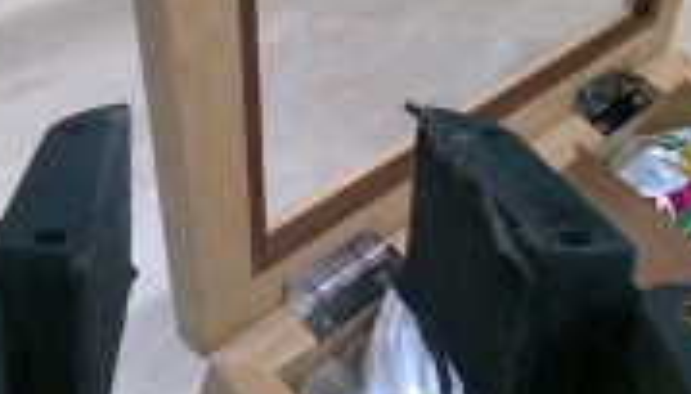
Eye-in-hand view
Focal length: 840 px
Does the spot at pixel (75,106) appear deeper in the image than the spot at pixel (364,388)? Write 1 for yes and 0 for no.
=> 1
Does the camera see the spot at pixel (669,307) from a shorter distance than the spot at pixel (276,330)? Write 1 for yes and 0 for no.
=> 1
Checking: how far is the spot at pixel (511,121) from the spot at pixel (669,307) in centimeters?
=> 20.6 cm.
Measure the spot at pixel (75,106) to the spot at pixel (364,388), straight line. Give it in centimeters.
=> 19.0 cm.
When you look at this photo, can you tell me which of the two, the spot at pixel (86,79) or the spot at pixel (511,121), is positioned farther away from the camera that took it?
=> The spot at pixel (86,79).
Quick one: depth of the spot at pixel (326,90) in centimeters?
=> 21.3 cm.
How long would a straight line from the spot at pixel (326,90) to the spot at pixel (86,79) be in centimeters?
=> 18.2 cm.
